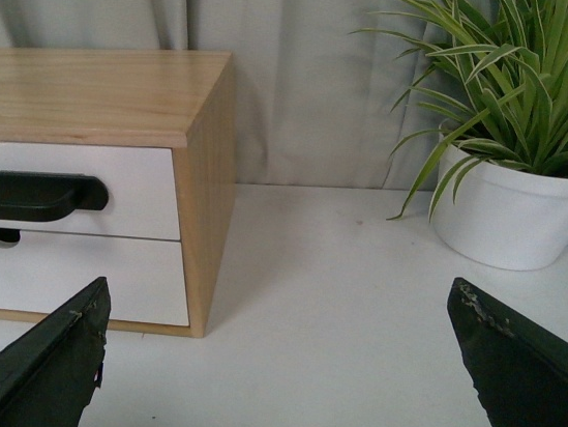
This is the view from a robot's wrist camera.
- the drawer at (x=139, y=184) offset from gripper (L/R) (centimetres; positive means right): -8.1
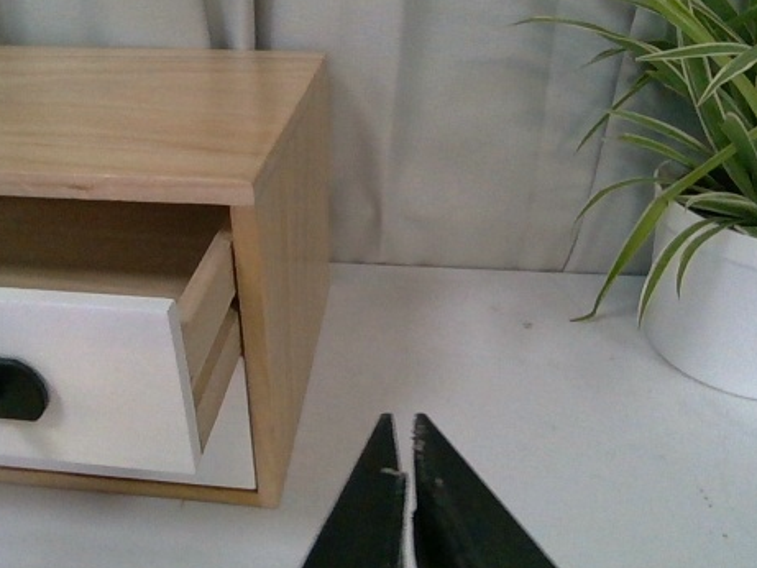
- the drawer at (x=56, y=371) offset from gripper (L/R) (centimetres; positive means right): -11.0
